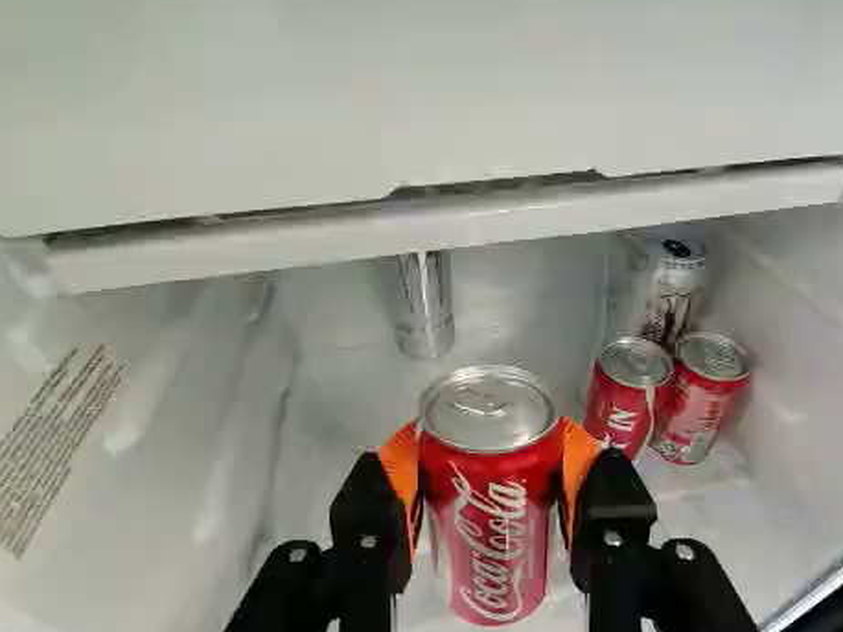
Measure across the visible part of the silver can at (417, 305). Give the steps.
Real size: about 5.9 cm
Opposite edges: (392, 307), (451, 303)
Apparent size = sqrt((451 - 392)^2 + (307 - 303)^2) = 59 px
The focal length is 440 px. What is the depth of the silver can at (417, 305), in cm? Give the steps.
Depth = focal length * real size / apparent size = 440 * 5.9 / 59 = 44.0 cm
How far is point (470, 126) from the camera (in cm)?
14.7
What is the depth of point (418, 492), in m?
0.160
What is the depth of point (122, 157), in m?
0.128
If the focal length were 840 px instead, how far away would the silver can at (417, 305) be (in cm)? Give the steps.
Depth = focal length * real size / apparent size = 840 * 5.9 / 59 = 84.0 cm
